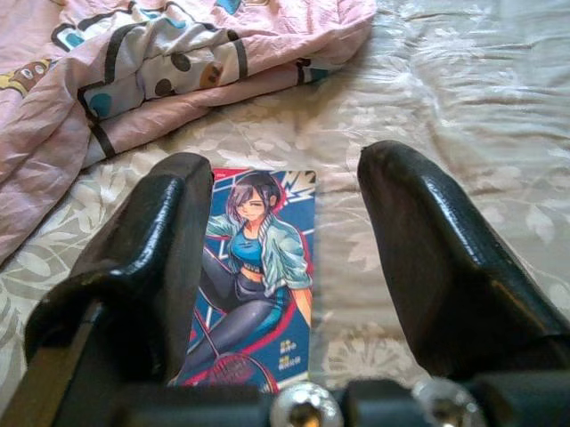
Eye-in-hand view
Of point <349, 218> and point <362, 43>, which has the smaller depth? point <349, 218>
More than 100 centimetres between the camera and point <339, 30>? no
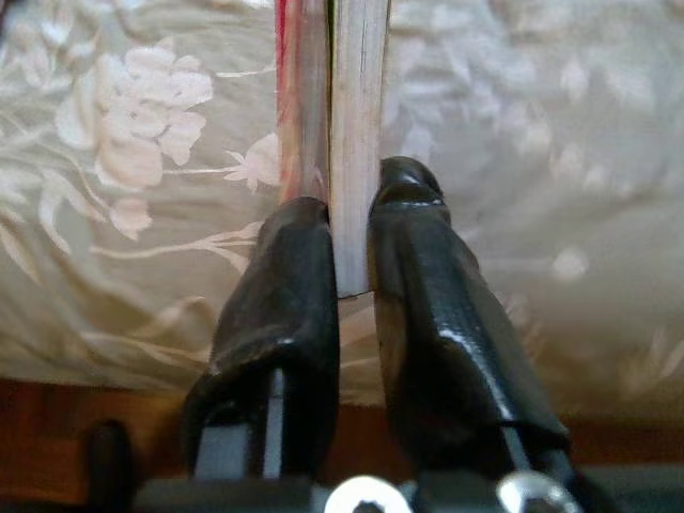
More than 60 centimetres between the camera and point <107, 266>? no
